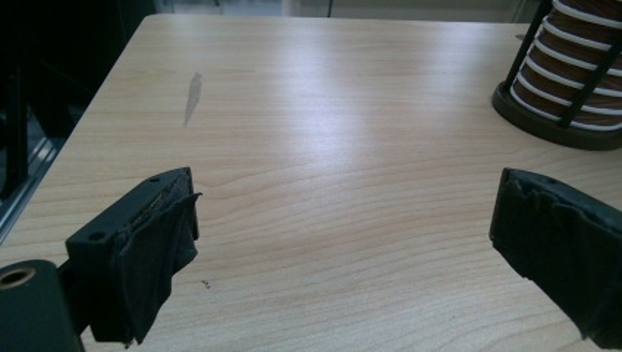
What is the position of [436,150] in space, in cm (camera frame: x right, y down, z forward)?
(9.0, -1.9, 22.8)

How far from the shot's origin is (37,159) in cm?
109.6

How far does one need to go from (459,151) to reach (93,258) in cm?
22.9

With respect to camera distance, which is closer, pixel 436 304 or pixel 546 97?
pixel 436 304

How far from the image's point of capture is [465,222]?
0.177 meters

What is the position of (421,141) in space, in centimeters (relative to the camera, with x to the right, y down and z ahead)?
(8.2, -2.6, 23.6)

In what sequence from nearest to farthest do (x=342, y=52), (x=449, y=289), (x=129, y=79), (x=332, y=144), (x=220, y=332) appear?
(x=220, y=332), (x=449, y=289), (x=332, y=144), (x=129, y=79), (x=342, y=52)

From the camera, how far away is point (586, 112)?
0.765 feet

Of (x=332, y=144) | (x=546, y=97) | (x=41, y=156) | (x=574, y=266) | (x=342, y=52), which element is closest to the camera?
(x=574, y=266)

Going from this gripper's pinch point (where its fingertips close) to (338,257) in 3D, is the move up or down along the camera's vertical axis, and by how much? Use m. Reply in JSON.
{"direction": "down", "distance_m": 0.032}

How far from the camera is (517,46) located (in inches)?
17.29

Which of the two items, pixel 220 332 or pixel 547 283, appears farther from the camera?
pixel 220 332

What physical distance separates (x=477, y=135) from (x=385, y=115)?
0.240 feet

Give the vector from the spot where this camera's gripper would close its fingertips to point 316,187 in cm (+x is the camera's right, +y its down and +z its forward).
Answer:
(-0.7, -0.1, 7.6)

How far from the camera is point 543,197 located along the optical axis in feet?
0.249

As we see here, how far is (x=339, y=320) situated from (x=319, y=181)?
0.085 meters

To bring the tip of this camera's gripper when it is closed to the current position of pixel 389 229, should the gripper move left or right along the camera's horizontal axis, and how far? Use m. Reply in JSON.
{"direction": "right", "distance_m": 0.032}

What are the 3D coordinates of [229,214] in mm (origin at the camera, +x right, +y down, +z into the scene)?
(-43, 20, 168)

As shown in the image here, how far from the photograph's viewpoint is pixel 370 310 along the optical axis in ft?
0.440

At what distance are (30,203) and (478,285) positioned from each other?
0.228 metres

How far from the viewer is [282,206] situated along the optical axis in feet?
0.577

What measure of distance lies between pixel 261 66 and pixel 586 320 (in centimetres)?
30.5

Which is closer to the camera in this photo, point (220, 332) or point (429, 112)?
point (220, 332)

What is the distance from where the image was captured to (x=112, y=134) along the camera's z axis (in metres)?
0.215

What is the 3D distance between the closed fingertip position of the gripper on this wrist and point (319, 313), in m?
0.053

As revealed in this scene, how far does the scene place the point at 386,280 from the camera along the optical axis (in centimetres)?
14.5

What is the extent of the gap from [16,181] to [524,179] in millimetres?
1327
